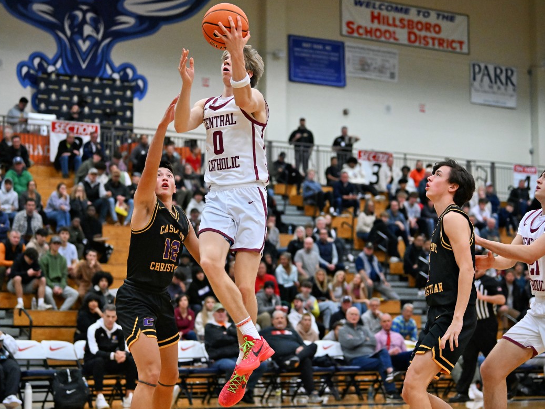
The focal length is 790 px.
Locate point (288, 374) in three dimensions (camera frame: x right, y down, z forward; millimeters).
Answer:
(258, 2740, 12793)

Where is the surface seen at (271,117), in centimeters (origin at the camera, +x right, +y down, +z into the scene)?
(-4, -257, 2349)

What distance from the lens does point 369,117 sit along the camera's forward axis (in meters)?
26.0

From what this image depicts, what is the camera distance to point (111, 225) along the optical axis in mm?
15769

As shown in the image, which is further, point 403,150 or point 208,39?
point 403,150

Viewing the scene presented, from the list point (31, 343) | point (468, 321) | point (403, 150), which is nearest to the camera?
point (468, 321)

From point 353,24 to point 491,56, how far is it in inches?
226

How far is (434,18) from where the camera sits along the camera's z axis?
88.7 feet

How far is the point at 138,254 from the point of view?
20.1 feet

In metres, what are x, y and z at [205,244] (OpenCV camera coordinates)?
(-0.49, 0.29, 5.80)

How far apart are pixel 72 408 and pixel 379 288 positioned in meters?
7.75

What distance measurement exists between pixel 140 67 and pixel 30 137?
4696 mm

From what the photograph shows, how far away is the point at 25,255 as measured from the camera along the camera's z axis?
13.2 m

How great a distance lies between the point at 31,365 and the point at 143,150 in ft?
21.7

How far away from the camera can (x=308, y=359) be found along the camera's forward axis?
40.8 ft

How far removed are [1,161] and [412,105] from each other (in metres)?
14.7

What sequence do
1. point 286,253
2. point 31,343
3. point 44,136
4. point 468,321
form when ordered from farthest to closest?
1. point 44,136
2. point 286,253
3. point 31,343
4. point 468,321

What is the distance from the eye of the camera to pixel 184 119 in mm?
5775

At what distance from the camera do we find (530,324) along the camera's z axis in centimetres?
637

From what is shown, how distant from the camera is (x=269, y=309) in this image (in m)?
13.4

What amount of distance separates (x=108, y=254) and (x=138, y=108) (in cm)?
808

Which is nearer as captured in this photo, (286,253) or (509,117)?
(286,253)

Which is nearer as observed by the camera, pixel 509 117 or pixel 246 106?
pixel 246 106
